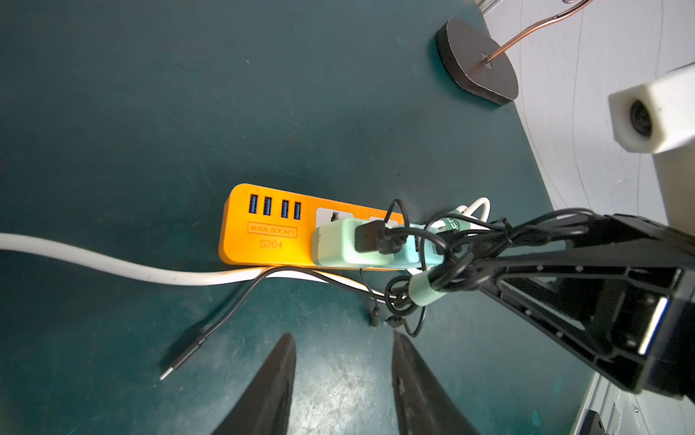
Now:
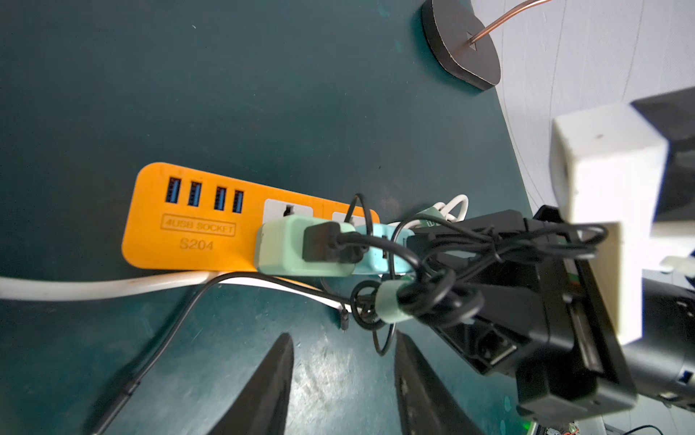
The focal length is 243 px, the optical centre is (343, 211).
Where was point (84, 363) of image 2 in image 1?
[164, 314]
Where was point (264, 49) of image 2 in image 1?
[300, 76]
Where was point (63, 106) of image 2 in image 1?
[159, 123]
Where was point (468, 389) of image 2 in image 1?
[491, 394]
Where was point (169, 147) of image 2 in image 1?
[228, 153]
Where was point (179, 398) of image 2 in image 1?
[229, 354]
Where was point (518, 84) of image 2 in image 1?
[538, 98]
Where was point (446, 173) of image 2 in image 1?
[464, 181]
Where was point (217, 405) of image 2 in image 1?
[258, 365]
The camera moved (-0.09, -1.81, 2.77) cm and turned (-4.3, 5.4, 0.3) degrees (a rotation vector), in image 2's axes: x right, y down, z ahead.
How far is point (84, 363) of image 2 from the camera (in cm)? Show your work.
In image 1: (164, 314)
Lens distortion: small, but non-square pixels can throw off triangulation
Depth ≈ 11.4 cm
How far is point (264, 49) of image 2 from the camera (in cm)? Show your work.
In image 1: (300, 76)
Lens distortion: small, but non-square pixels can throw off triangulation
Depth ≈ 19.1 cm
